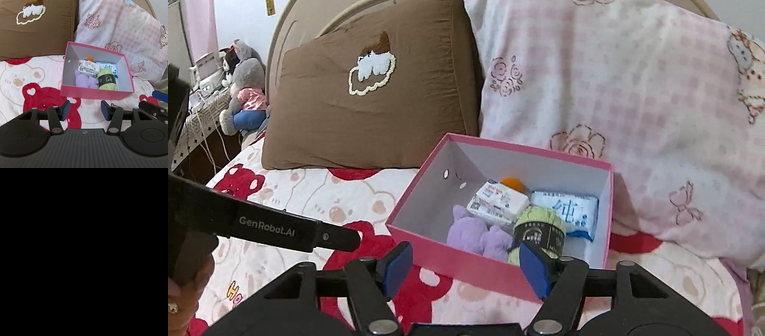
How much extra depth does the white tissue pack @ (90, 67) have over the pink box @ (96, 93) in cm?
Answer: around 6.7 centimeters
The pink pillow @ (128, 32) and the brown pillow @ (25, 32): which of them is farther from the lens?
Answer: the pink pillow
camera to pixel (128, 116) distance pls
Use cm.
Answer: around 9.1 centimeters
